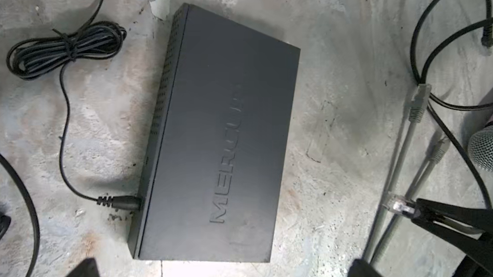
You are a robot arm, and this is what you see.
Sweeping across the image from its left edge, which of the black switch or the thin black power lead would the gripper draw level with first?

the thin black power lead

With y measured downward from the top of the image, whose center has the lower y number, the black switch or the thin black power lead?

the black switch

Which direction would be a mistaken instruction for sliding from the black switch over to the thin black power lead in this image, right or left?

right

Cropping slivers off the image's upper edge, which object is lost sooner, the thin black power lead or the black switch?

the black switch

